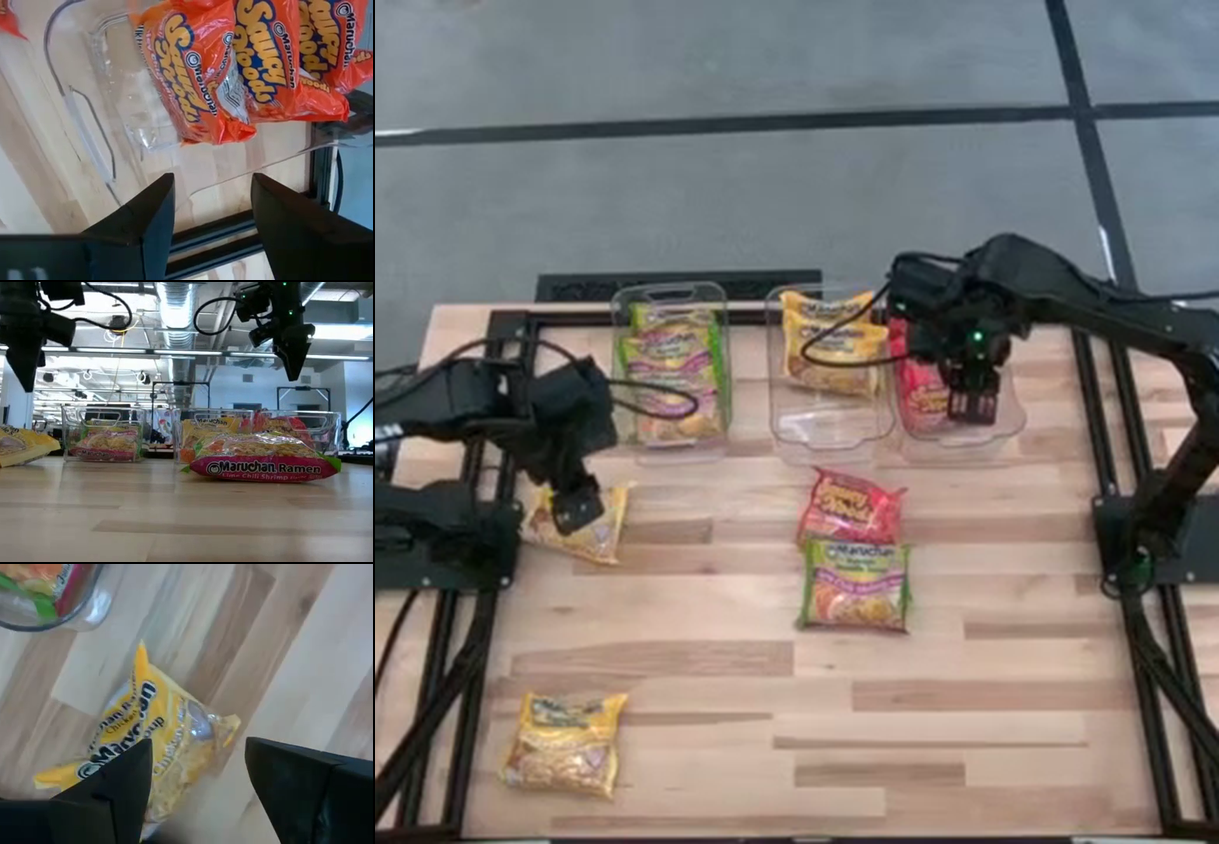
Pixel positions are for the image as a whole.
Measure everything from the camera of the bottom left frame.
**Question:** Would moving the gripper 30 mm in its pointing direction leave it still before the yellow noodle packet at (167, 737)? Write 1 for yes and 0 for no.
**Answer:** 1

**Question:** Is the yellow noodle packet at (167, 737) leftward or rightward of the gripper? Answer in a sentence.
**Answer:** Relative to the end effector, the yellow noodle packet at (167, 737) falls on the left.

